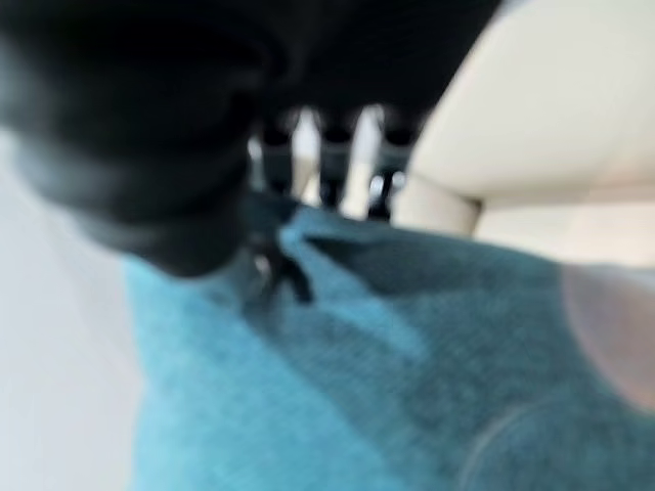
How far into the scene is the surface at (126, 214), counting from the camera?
6.1 cm

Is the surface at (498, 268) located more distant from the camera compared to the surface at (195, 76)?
Yes

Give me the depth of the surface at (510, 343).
8.5 cm

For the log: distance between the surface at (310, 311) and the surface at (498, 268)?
5.7 cm

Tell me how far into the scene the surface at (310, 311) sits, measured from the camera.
9.1 cm

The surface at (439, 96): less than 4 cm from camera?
No

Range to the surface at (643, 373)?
8.4 cm

